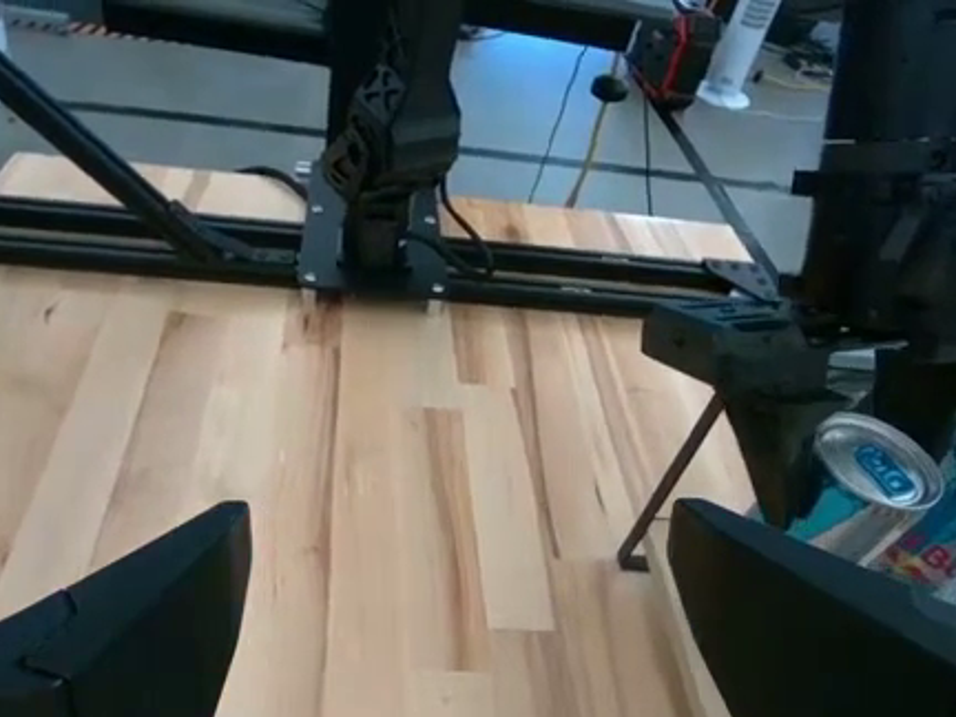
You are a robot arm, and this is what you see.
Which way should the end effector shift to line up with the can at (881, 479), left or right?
Right.
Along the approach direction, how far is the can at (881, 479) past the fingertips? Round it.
Around 17 centimetres.
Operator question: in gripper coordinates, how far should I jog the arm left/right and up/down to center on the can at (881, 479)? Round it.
19 centimetres right, 8 centimetres down.
